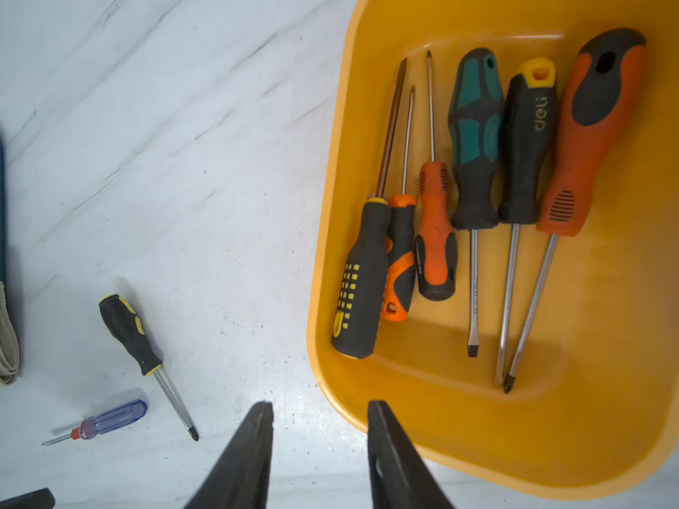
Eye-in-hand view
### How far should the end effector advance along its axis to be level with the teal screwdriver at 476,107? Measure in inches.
approximately 5 inches

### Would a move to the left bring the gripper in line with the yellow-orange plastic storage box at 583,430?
no

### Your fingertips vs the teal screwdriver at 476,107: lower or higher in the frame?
lower

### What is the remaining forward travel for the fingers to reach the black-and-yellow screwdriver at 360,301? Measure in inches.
approximately 3 inches

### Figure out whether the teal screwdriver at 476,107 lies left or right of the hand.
right

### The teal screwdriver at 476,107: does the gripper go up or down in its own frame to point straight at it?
up

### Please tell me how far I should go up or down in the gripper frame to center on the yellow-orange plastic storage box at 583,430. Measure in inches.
down: 2 inches

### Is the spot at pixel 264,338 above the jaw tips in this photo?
yes

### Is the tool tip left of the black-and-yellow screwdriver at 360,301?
yes

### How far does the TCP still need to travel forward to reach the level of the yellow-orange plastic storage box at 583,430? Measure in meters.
approximately 0.03 meters

